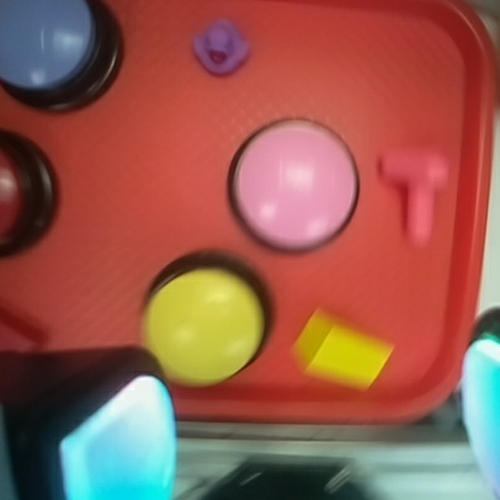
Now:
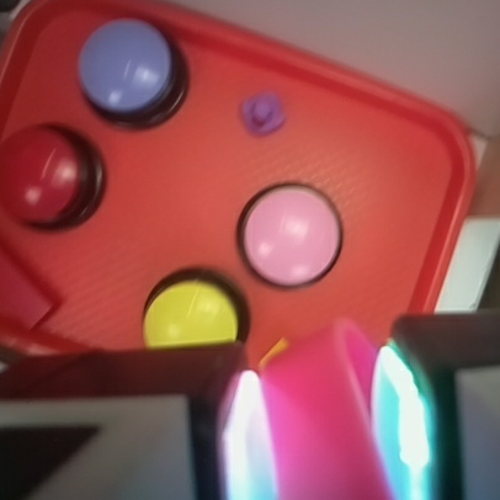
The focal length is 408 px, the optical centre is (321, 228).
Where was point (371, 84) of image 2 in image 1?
out of view
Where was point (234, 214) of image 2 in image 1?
[220, 179]
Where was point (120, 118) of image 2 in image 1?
[50, 101]
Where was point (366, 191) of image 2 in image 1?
[370, 112]
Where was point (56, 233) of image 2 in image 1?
[18, 258]
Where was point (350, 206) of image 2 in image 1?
[355, 134]
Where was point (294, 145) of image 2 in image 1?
[270, 78]
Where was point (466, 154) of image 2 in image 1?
[478, 36]
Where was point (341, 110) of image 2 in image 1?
[315, 20]
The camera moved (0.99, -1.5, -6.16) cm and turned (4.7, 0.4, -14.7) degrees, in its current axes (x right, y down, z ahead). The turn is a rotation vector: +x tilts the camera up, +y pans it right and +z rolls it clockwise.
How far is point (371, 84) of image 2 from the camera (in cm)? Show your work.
In image 1: out of view, so can't triangulate
Estimated depth ≈ 33.7 cm
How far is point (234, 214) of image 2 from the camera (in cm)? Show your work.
In image 1: (220, 179)
Lens distortion: small
Corrected for the turn = (220, 179) rotated by (-4.7, -0.4, 14.7) degrees = (229, 188)
Shift in y = 188 - 214 = -26 px
Pixels from centre = 188 - 228 = -40 px
Depth = (focal length · move down - pixels from centre · move ahead) / shift = (408 · (-1.5) - (-40) · (-6.16)) / (-26) = (-612 - 246.4) / (-26) = -858.4 / (-26) = 33.0 cm
